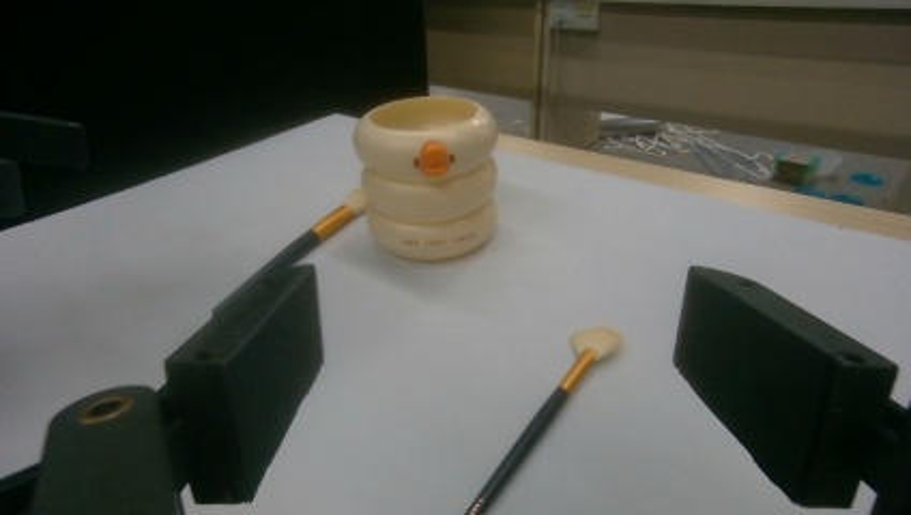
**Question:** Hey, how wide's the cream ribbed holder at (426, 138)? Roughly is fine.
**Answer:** 0.09 metres.

